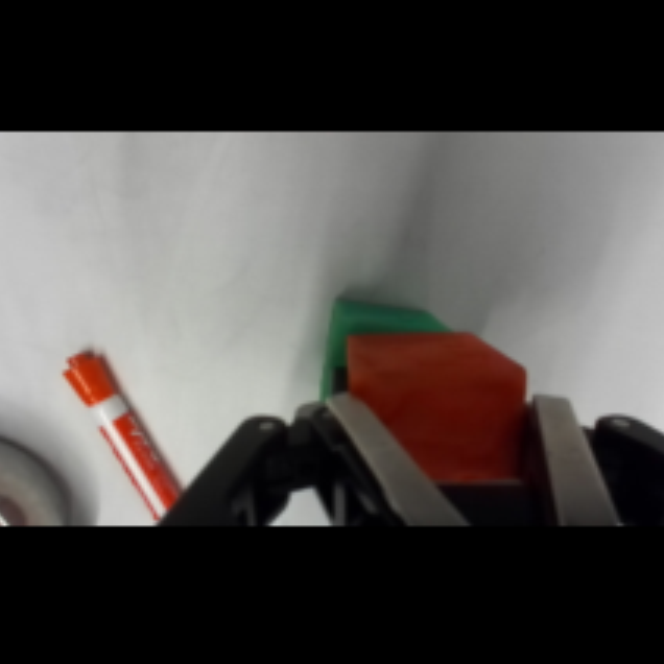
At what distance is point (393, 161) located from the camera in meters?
0.196

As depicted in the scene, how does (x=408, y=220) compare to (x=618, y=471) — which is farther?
(x=408, y=220)

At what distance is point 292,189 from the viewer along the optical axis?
7.85 inches

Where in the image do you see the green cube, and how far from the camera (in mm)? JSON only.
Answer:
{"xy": [371, 321], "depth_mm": 176}

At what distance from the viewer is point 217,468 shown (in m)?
0.090

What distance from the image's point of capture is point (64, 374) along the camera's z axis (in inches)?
8.24

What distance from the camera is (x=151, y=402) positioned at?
22.7 cm

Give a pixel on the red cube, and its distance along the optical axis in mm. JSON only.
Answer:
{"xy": [436, 405], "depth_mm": 117}

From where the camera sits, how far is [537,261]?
0.677ft

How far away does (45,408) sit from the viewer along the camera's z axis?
228 mm

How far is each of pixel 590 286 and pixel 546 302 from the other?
0.025 metres

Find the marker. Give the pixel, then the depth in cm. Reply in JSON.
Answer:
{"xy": [120, 430], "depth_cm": 21.6}

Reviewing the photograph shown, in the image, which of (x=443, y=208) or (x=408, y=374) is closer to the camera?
(x=408, y=374)

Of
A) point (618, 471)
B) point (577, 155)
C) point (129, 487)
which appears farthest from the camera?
point (129, 487)

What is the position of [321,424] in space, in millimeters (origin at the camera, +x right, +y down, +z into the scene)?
(-3, 26, 108)

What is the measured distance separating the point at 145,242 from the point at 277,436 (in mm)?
154

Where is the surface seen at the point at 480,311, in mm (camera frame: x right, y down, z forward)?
(84, -12, 213)

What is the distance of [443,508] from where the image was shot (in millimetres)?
71

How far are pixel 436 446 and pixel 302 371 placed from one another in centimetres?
11.5

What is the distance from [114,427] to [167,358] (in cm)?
4.7
